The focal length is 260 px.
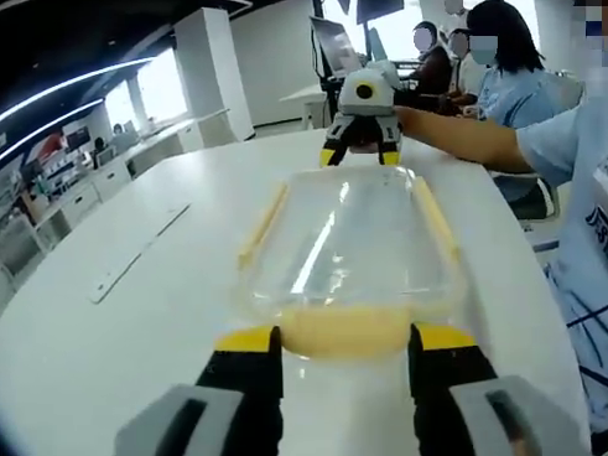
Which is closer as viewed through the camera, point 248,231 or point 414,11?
point 248,231

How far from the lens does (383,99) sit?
310mm

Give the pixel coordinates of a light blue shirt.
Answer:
[585, 234]

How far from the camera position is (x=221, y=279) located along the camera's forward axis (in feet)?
0.97

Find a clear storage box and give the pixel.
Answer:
(352, 238)

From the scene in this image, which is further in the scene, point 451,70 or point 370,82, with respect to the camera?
point 451,70

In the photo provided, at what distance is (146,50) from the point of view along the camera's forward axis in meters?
3.81

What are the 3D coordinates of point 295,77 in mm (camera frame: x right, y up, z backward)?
(-228, 2648, -4083)

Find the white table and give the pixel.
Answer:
(99,343)

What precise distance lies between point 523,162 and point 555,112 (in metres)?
0.41

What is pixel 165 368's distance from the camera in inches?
7.86

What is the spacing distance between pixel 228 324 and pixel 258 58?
16.451 ft

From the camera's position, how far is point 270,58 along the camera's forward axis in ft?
13.09

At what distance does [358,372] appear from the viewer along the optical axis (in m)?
0.17

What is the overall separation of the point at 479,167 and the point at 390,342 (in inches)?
15.43

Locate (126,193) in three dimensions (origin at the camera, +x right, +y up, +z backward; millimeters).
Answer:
(-649, 104, -780)

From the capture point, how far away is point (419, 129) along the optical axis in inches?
15.23

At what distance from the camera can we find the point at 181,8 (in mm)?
2712

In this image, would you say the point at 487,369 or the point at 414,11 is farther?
the point at 414,11

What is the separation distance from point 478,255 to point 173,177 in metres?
0.81
